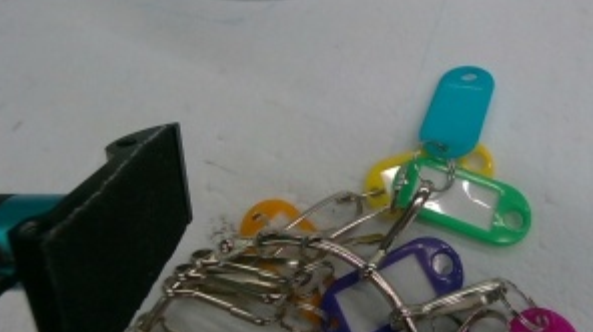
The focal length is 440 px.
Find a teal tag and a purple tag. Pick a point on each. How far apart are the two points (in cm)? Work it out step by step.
Teal tag: pixel (457, 111), depth ≈ 16.2 cm
Purple tag: pixel (393, 281), depth ≈ 13.3 cm
Gap across the image ≈ 5.9 cm
Depth gap = 16.2 - 13.3 = 2.9 cm
Distance = √(gap across the image² + depth gap²) = √(5.9² + 2.9²) = 6.6 cm
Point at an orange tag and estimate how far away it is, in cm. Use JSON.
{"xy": [267, 217], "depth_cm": 14.7}
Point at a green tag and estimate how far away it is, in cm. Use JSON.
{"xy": [467, 203], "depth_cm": 14.8}
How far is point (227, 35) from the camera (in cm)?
19.8
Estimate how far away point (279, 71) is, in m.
0.19
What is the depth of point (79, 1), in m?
0.21
